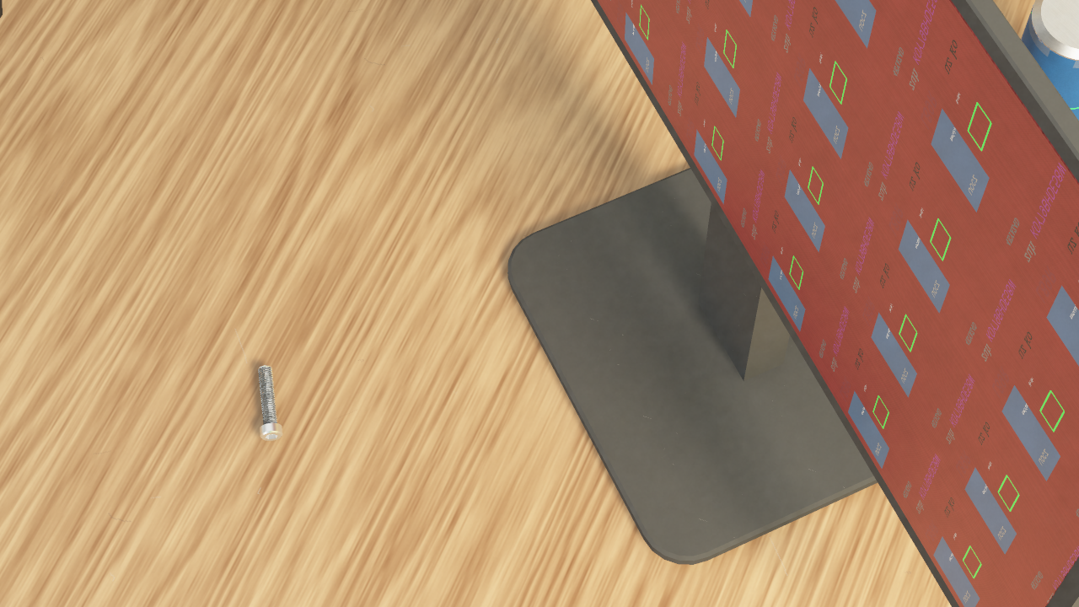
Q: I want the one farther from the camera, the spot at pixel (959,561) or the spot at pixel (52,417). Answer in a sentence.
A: Ranking the spot at pixel (959,561) and the spot at pixel (52,417) by depth, the farther comes out as the spot at pixel (52,417).
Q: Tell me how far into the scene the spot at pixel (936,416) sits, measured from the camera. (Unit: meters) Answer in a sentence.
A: The scene depth at the spot at pixel (936,416) is 0.814 metres.
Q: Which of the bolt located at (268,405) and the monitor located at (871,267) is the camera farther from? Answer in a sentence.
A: Out of the bolt located at (268,405) and the monitor located at (871,267), the one further from the camera is the bolt.
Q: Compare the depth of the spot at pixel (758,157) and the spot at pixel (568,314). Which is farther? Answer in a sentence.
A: Of the spot at pixel (758,157) and the spot at pixel (568,314), the one with the larger depth is the spot at pixel (568,314).
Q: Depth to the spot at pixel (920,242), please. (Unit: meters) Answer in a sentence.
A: From the lens, the spot at pixel (920,242) is about 0.757 metres away.
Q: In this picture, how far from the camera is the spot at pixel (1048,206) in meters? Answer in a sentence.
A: From the viewpoint of this photo, the spot at pixel (1048,206) is 0.644 metres away.
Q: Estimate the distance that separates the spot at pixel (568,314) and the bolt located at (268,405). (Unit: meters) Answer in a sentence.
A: Between the spot at pixel (568,314) and the bolt located at (268,405), the distance is 0.176 metres.
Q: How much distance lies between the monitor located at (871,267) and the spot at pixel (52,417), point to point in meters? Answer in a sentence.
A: From the monitor located at (871,267) to the spot at pixel (52,417) it is 0.506 metres.
